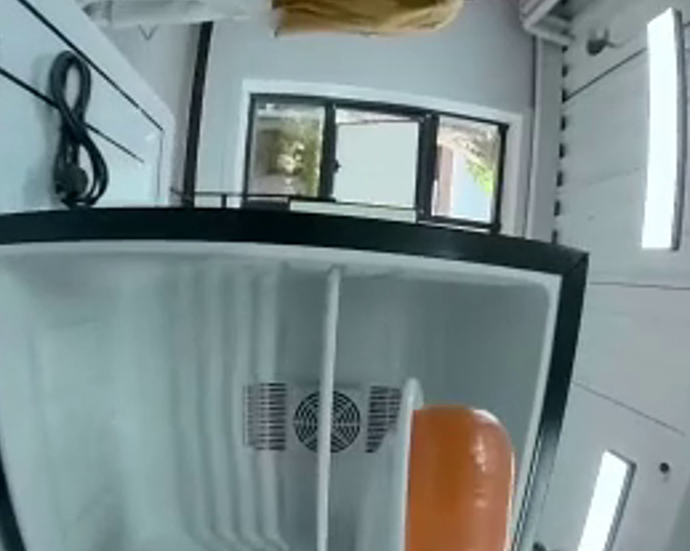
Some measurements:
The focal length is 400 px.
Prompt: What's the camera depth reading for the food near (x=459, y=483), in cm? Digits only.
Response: 10.8

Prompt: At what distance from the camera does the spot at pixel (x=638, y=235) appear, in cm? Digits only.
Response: 210.9

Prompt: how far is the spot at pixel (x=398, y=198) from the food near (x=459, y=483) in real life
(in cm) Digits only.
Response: 341.2

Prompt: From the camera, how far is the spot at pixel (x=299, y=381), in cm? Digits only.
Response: 45.0

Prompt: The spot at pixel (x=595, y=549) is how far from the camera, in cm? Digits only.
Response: 146.3

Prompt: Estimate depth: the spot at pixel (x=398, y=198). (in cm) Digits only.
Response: 342.0

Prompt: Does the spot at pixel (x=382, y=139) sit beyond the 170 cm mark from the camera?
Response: yes

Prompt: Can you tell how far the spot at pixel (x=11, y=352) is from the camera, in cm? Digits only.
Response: 25.0

